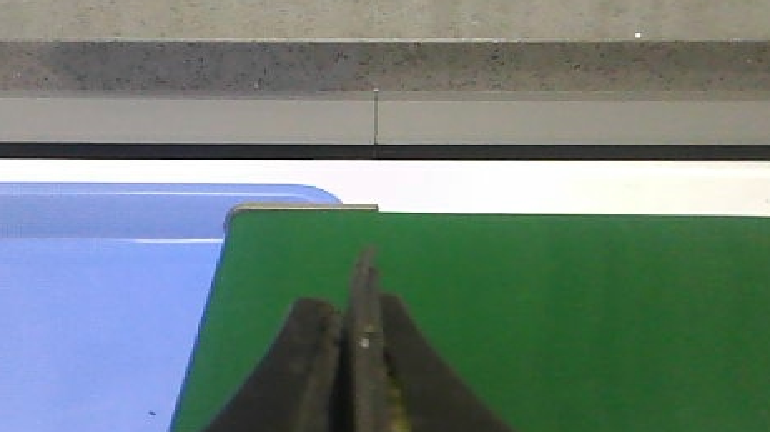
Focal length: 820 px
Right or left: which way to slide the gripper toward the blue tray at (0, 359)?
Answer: left
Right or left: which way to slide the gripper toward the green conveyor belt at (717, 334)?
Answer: right
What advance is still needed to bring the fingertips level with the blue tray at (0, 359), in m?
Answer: around 0.265 metres
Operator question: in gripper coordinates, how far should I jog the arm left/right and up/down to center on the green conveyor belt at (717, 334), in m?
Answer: right: 0.157 metres and down: 0.113 metres
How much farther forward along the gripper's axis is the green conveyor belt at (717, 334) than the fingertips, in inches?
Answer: around 7.7 inches
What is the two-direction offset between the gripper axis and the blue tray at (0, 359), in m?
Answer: left: 0.171 metres and down: 0.169 metres
